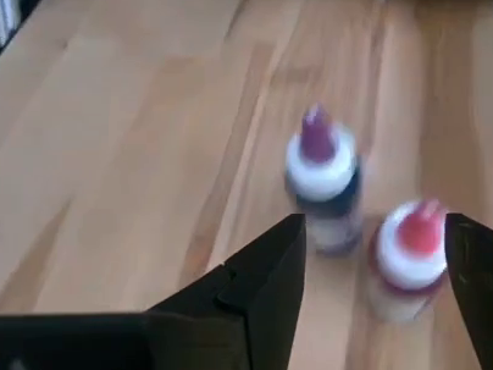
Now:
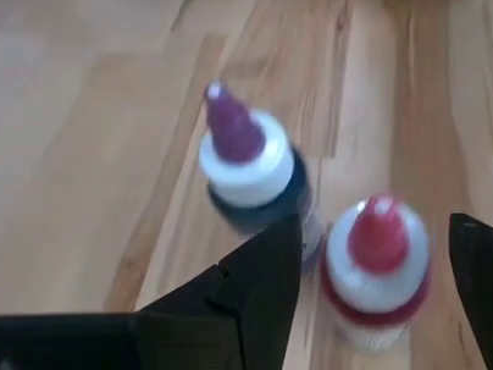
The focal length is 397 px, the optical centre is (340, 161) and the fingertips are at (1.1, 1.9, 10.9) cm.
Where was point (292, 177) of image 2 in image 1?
[351, 178]
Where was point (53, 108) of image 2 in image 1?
[126, 103]
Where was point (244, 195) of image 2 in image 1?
[318, 192]
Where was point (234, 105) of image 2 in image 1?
[323, 125]
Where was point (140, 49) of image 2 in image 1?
[199, 54]
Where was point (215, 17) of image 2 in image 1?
[263, 27]
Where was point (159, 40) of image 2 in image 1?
[215, 47]
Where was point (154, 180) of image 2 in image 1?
[216, 169]
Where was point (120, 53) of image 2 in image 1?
[181, 56]
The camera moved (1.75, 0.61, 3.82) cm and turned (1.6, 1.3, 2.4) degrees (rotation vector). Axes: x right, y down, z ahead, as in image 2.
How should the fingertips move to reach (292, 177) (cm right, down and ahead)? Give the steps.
In image 1: (351, 178)
Lens distortion: small
Corrected for the turn = (351, 178) rotated by (-1.6, -1.3, -2.4) degrees = (343, 189)
Parallax in x = 343 − 292 = 51 px
Pixels from centre = 343 − 340 = 3 px
Depth = (focal length × move right − pixels from centre × move ahead) / parallax = (397 × 1.75 − 3 × 3.82) / 51 = (694.75 − 11.46) / 51 = 683.29 / 51 = 13.4 cm
Right of the camera = (x − centre x) × depth / focal length = (292 − 340) × 13.4 / 397 = -1.6 cm
Down from the camera = (y − centre y) × depth / focal length = (177 − 161) × 13.4 / 397 = 0.5 cm
From the fingertips = (right, down, depth) − fingertips = (-1.6, 0.5, 13.4) − (1.1, 1.9, 10.9) = (-2.7, -1.4, 2.5) cm
Would the fingertips close on that exact spot? no
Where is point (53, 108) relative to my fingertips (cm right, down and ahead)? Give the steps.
In image 1: (126, 103)
Lens distortion: small
Corrected for the turn = (126, 103) rotated by (-1.6, -1.3, -2.4) degrees = (113, 123)
Parallax in x = 113 − 53 = 60 px
Pixels from centre = 113 − 340 = -227 px
Depth = (focal length × move right − pixels from centre × move ahead) / parallax = (397 × 1.75 − (-227) × 3.82) / 60 = (694.75 − (-867.14)) / 60 = 1561.89 / 60 = 26.0 cm
Right of the camera ≈ -19.1 cm
Down from the camera ≈ -3.6 cm
From the fingertips = (right, down, depth) − fingertips = (-19.1, -3.6, 26.0) − (1.1, 1.9, 10.9) = (-20.2, -5.5, 15.1) cm
Would the fingertips close on that exact spot? no
